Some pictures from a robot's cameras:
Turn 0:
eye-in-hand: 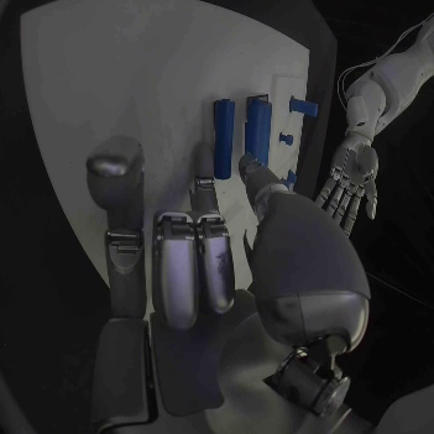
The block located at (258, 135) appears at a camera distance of 14.5 cm.
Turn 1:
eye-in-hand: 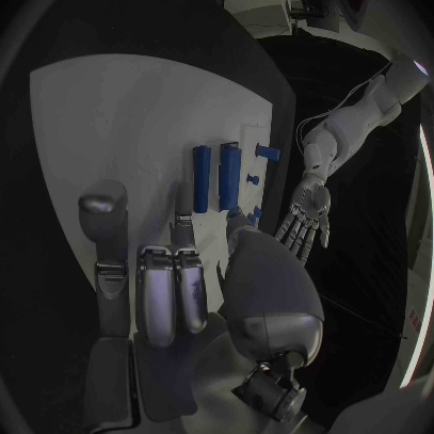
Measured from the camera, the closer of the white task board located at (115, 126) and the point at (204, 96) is the white task board located at (115, 126).
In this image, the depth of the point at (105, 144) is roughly 7.3 cm.
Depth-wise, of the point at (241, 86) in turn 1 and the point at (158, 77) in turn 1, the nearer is the point at (158, 77) in turn 1.
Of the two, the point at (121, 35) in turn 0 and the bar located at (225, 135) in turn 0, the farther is the bar located at (225, 135) in turn 0.
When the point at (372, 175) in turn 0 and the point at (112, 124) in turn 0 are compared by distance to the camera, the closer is the point at (112, 124) in turn 0.
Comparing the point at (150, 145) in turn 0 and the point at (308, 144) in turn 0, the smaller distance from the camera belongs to the point at (150, 145) in turn 0.
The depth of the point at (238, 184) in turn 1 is 17.6 cm.
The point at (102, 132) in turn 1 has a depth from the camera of 7.0 cm.
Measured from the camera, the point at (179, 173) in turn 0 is 13.1 cm away.
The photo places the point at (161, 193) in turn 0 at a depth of 12.5 cm.
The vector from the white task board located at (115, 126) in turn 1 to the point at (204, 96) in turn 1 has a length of 9.8 cm.
